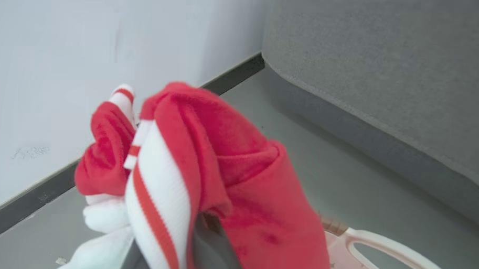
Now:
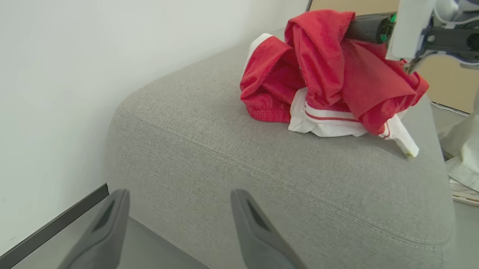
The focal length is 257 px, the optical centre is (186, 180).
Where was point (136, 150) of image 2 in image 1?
out of view
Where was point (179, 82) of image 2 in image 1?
out of view
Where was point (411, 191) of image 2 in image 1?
out of view
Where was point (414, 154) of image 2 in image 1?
out of view
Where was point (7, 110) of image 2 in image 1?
out of view
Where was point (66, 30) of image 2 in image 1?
out of view
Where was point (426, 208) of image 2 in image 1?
out of view
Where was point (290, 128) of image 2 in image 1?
out of view
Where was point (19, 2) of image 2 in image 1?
out of view
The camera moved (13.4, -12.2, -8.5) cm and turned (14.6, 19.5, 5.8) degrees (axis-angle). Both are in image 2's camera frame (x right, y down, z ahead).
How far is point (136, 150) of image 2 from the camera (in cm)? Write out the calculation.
Match in image 1: out of view, so can't triangulate
Depth by eye ≈ 45.1 cm
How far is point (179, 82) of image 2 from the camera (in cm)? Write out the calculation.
Match in image 1: out of view, so can't triangulate
Depth by eye ≈ 50.0 cm
